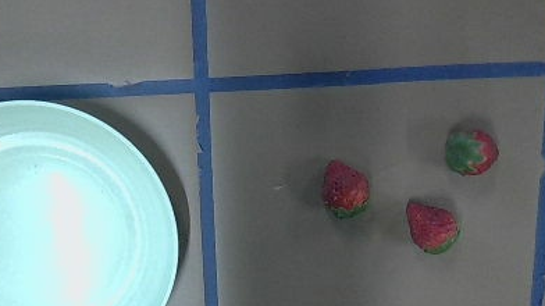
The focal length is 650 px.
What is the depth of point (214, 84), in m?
0.443
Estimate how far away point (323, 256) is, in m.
0.470
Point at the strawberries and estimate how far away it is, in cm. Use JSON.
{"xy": [433, 226], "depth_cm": 43.7}
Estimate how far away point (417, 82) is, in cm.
44.1
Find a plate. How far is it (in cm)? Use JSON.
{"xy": [35, 234], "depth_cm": 46.0}
